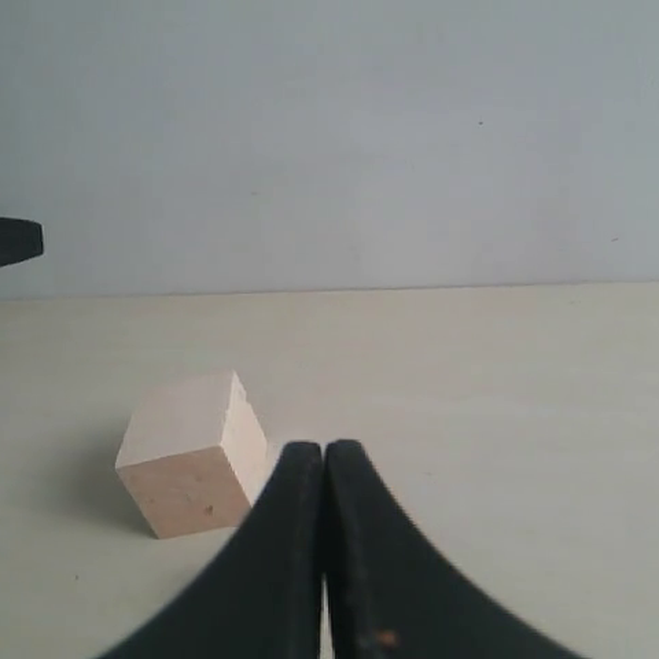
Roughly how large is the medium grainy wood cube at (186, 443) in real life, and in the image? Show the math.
Actual size ≈ 11.2 cm
Edge pixels: (162, 388), (222, 526)
Size in the image = √((222 - 162)² + (526 - 388)²) = 150 px
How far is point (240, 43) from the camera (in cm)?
60.2
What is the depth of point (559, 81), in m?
0.53
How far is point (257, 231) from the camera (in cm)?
72.8
